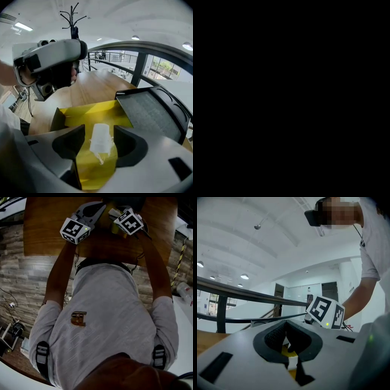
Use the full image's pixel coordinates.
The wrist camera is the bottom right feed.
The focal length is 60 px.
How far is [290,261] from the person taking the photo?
2842mm

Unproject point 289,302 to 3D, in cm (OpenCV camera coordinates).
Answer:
(-4.7, 13.1, 76.7)

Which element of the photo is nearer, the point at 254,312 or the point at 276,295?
the point at 254,312

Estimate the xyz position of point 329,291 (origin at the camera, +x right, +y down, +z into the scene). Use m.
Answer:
(2.729, -0.156, 4.088)

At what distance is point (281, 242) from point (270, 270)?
6.710ft

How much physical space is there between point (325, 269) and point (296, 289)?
2875 mm

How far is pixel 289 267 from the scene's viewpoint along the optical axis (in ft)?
9.21

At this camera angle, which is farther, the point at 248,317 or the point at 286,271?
the point at 286,271

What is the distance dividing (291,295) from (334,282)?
146.26 inches

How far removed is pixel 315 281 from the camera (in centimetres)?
433.3

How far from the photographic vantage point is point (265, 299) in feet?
1.53

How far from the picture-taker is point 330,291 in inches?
157.74

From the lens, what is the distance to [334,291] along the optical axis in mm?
3881

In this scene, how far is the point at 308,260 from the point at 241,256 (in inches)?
196.29

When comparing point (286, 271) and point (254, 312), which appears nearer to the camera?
point (254, 312)

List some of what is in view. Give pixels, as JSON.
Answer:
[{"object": "curved black railing", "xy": [221, 291]}]

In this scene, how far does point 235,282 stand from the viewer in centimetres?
512.7

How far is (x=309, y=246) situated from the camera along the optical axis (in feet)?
7.48
